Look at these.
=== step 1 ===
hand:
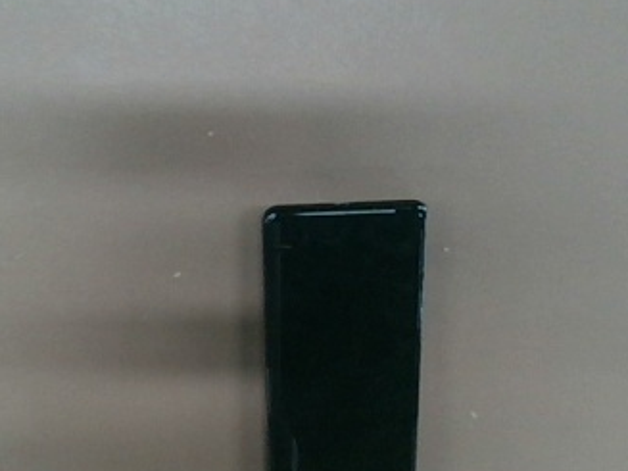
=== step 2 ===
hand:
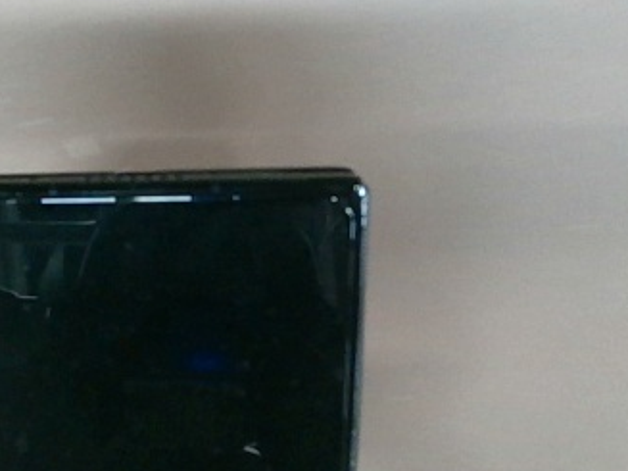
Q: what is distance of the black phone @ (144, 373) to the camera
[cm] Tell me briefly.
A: It's roughly 12.0 cm from the lens.
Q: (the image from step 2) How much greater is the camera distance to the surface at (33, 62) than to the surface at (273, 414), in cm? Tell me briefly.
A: Roughly 5.8 cm.
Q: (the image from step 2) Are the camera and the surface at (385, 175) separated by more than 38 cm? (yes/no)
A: no
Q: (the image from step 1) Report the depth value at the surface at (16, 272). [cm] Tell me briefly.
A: I'd say 32.5 cm.
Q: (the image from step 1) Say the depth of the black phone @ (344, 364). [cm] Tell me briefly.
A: Around 34.7 cm.
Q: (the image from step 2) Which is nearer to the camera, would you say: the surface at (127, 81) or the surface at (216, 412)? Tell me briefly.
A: The nearer one is the surface at (216, 412).
